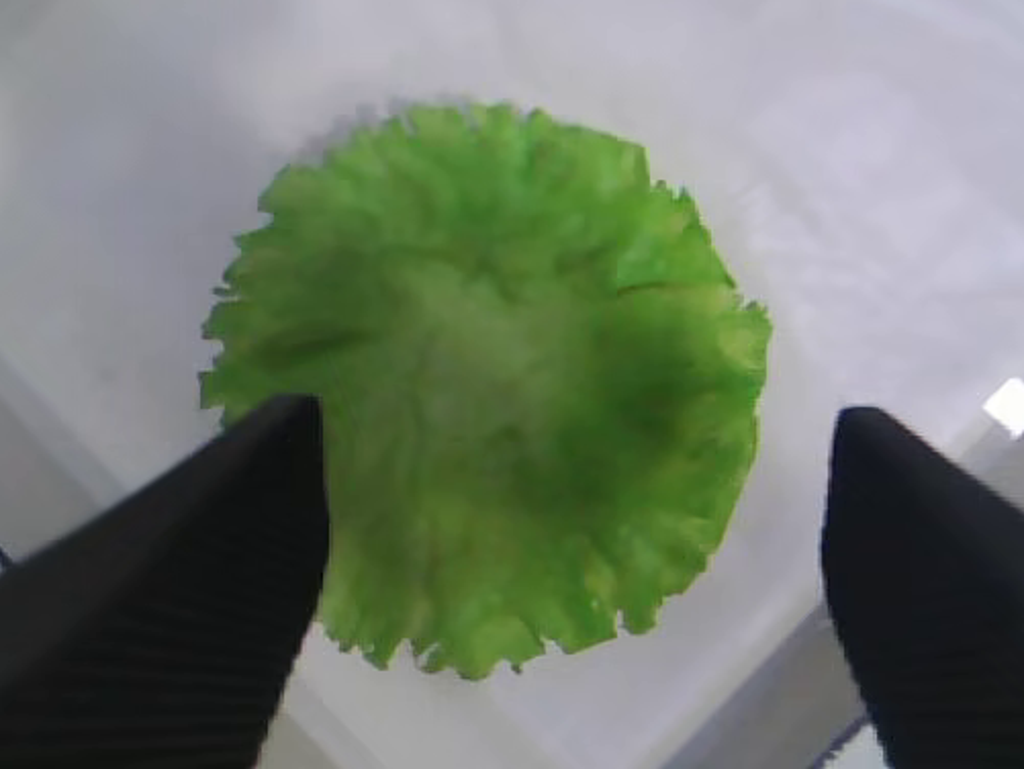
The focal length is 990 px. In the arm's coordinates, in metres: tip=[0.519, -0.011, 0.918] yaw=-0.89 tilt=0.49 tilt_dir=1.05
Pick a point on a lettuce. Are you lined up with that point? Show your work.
Lettuce: at (528, 344)
Going straight down, the gripper lands at: (656, 403)
Offset right in the image: about -0.027 m
Offset up in the image: about 0.011 m
Image right, in the arm's axes = (cos(yaw), sin(yaw)) = (cos(-0.89), sin(-0.89)) = (0.629, -0.777)
Image up, in the arm's axes = (-sin(yaw), cos(yaw)) = (0.777, 0.629)
Move = offset right * image right + offset up * image up = -0.027 * (0.629, -0.777) + 0.011 * (0.777, 0.629) = (-0.008, 0.028) m
Target = tip + move = (0.519, -0.011) + (-0.008, 0.028) = (0.511, 0.017) m
Distance to move = sqrt((-0.008)^2 + 0.028^2) = 0.029 m
Lined up (within 0.02 m)? 0.029 >= 0.02, so no
